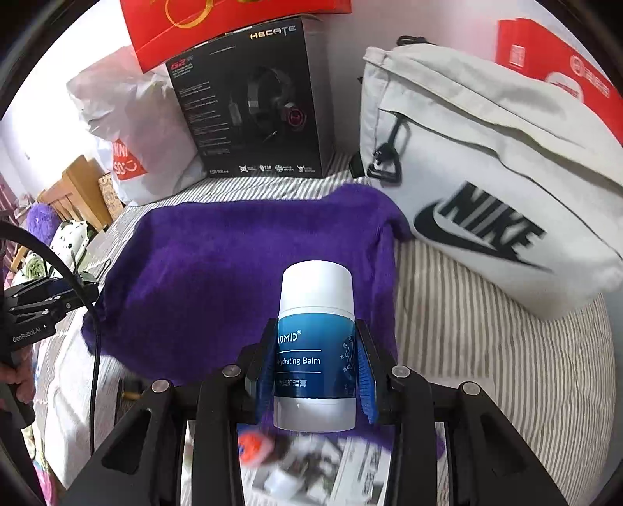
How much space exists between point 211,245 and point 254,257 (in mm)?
67

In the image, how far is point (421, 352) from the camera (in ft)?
0.582

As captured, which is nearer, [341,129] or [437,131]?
[437,131]

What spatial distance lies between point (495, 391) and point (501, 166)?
0.610 ft

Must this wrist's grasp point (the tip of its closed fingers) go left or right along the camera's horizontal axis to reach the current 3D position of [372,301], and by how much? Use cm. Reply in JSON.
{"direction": "right", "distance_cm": 4.7}

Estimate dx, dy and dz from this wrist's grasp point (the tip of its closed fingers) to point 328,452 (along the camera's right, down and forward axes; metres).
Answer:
(0.008, 0.104, 0.010)

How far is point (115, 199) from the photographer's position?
0.581 metres

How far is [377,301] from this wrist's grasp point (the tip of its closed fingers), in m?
0.072

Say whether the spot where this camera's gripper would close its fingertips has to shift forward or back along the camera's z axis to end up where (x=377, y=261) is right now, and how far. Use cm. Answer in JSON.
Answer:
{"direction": "forward", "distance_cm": 7.8}

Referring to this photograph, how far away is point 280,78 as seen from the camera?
0.217 meters

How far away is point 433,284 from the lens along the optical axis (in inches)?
8.36

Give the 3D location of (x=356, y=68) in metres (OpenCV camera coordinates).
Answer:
(0.054, -0.268, 0.243)

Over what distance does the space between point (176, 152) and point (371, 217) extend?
329 millimetres

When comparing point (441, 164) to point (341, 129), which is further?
point (341, 129)

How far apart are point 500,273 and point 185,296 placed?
32.1cm

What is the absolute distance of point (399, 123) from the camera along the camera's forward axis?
0.175 meters

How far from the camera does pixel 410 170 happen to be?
0.623 ft

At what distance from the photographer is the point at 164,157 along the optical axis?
0.302m

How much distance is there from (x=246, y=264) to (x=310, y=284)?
0.515 feet

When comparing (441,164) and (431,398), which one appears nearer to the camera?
(431,398)

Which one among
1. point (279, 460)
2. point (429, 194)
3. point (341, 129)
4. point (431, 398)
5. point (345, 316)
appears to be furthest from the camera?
point (341, 129)

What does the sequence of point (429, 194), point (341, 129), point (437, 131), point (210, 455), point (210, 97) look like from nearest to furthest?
point (210, 455), point (437, 131), point (429, 194), point (210, 97), point (341, 129)

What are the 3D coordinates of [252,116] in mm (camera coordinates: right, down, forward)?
(-86, -198, 269)

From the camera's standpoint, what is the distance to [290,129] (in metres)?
0.277

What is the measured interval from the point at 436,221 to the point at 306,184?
197 millimetres

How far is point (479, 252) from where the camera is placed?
0.181 meters

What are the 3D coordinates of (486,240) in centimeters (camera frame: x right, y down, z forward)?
(14.6, -2.1, 16.8)
